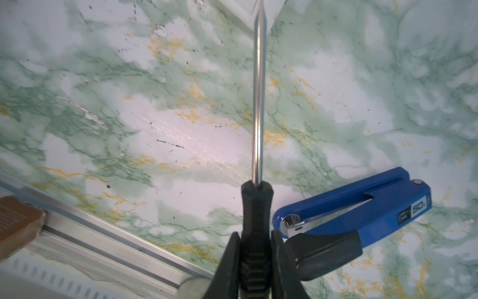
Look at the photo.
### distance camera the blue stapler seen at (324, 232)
15.2 centimeters

